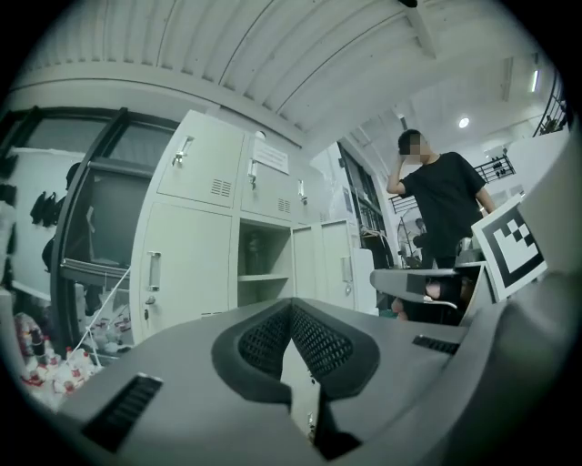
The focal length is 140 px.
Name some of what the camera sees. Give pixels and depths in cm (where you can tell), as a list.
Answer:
- bottle [255, 252]: 58.9 cm
- bystander [446, 210]

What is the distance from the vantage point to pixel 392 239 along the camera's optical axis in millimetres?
4738

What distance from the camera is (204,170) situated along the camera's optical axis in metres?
0.439

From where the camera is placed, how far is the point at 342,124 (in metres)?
1.384

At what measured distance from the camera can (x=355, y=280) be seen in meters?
0.493

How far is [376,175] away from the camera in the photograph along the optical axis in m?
5.452

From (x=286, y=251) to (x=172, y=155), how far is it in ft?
2.100

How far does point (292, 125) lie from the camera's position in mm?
1628

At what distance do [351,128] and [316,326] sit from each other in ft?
6.831

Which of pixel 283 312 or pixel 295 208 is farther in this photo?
pixel 295 208

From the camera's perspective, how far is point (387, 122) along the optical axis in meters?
3.338

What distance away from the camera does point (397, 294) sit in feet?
0.351

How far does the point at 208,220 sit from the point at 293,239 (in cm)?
37.2

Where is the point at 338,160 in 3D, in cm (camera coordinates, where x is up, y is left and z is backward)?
(155.1, -103.1, -269.4)

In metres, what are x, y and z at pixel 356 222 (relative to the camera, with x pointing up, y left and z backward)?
(0.181, -1.241, -2.442)

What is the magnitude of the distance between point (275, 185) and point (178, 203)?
43.3cm

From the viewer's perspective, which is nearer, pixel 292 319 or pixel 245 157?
pixel 292 319
